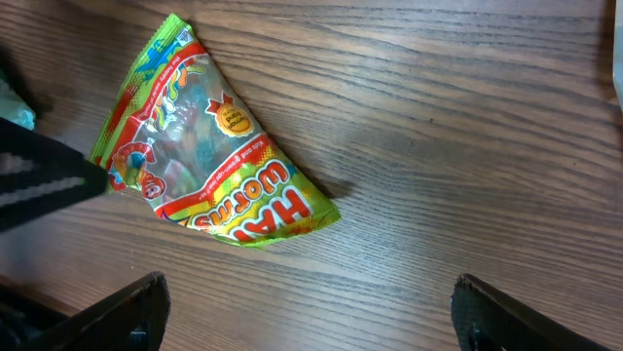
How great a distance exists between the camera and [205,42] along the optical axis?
0.699ft

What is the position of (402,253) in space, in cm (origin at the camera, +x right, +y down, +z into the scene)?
(6.5, 5.4, 21.7)

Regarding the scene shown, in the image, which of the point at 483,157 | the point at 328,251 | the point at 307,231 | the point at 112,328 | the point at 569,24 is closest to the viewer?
the point at 112,328

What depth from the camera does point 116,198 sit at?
29.4 centimetres

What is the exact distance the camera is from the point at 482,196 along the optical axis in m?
0.19

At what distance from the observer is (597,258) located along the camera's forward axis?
0.586 ft

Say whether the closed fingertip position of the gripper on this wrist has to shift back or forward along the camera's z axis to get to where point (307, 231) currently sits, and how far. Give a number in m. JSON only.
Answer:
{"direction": "forward", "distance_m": 0.116}

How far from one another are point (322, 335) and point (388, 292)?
7.8 cm

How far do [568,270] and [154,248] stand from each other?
32.4cm

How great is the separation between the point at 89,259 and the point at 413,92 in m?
0.37

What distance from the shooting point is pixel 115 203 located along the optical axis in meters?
0.30

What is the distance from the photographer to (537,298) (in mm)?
197

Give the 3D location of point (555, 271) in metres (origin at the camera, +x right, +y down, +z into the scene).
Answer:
(0.149, 0.059, 0.188)

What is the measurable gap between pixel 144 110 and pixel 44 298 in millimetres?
358

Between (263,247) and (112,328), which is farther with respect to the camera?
(263,247)

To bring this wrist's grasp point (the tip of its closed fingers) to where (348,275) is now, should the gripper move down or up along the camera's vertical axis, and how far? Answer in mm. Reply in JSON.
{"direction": "down", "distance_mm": 41}

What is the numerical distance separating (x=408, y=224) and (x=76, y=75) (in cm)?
28.8

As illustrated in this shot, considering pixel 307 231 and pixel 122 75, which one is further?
pixel 122 75

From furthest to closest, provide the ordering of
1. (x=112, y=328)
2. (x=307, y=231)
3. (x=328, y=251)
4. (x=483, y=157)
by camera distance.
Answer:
(x=328, y=251) → (x=307, y=231) → (x=483, y=157) → (x=112, y=328)

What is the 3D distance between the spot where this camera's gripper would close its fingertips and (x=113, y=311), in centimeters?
5.0

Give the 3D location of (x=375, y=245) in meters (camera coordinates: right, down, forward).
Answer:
(0.047, 0.050, 0.222)

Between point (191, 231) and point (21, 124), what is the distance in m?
0.17

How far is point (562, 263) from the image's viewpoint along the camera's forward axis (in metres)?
0.19

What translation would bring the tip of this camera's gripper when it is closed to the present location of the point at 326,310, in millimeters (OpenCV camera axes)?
(15, 76, 162)

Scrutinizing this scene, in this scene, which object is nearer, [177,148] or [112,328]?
[112,328]

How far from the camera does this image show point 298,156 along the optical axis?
219 millimetres

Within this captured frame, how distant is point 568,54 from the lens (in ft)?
0.50
